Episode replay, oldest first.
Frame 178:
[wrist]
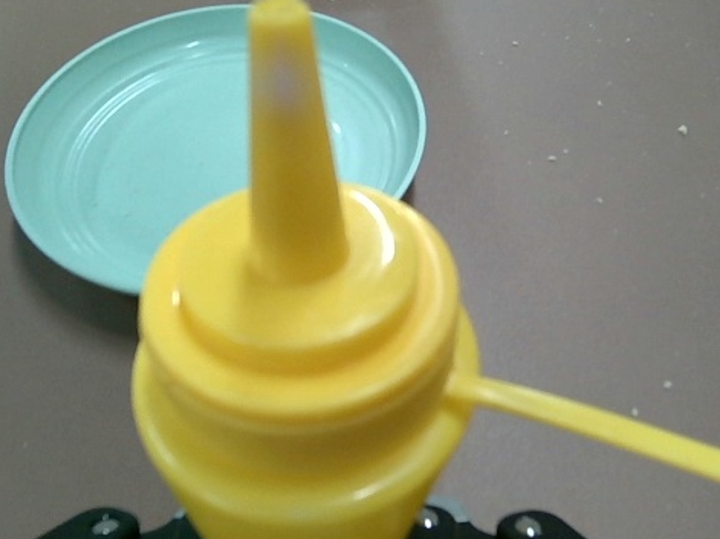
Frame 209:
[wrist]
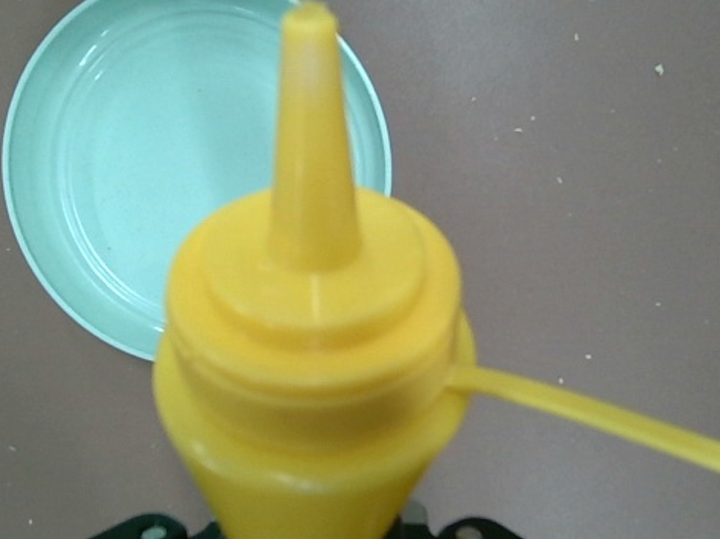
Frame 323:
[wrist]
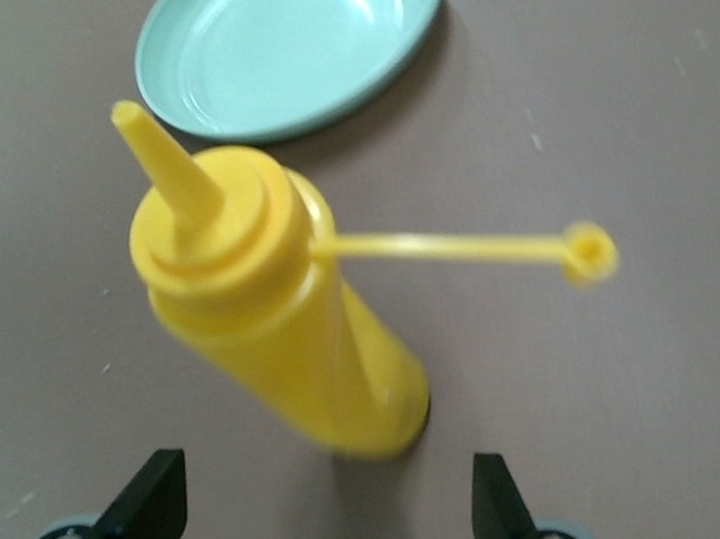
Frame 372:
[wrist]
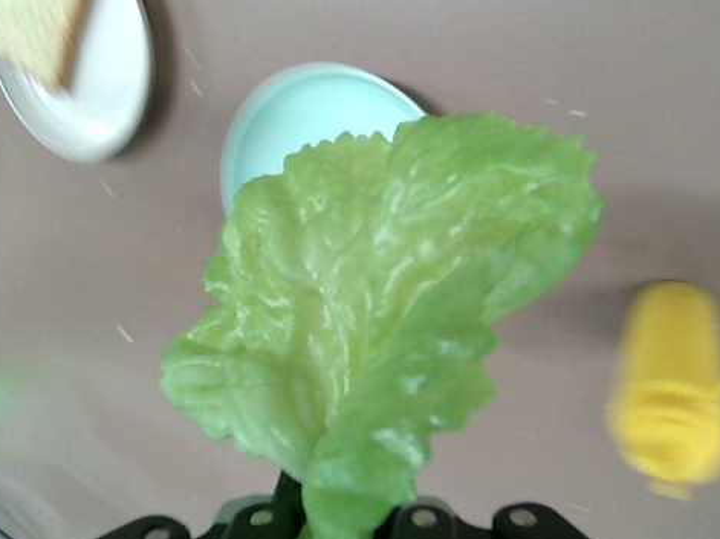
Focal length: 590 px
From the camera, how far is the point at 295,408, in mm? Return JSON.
{"value_mm": 130}

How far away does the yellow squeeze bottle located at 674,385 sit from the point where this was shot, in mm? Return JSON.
{"value_mm": 243}

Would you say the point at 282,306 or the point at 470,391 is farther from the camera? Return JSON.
{"value": "point at 282,306"}

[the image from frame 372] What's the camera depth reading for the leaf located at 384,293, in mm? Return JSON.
{"value_mm": 133}

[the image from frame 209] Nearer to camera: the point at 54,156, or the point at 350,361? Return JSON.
{"value": "point at 350,361"}

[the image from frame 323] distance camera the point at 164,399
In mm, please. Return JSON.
{"value_mm": 282}

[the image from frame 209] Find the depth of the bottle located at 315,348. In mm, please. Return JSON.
{"value_mm": 80}

